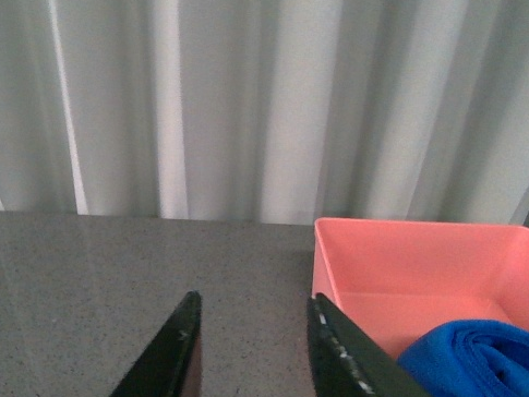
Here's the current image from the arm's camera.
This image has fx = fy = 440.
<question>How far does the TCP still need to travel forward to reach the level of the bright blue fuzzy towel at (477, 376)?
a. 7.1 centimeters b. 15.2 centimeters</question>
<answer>b</answer>
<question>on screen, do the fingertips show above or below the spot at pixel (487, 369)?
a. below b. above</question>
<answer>b</answer>
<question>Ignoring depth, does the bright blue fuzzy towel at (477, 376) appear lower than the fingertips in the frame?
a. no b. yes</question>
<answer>b</answer>
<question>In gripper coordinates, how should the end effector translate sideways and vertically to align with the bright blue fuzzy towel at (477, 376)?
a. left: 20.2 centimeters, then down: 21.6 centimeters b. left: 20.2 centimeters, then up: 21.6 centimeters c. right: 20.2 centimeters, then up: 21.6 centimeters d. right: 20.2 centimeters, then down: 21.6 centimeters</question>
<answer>d</answer>
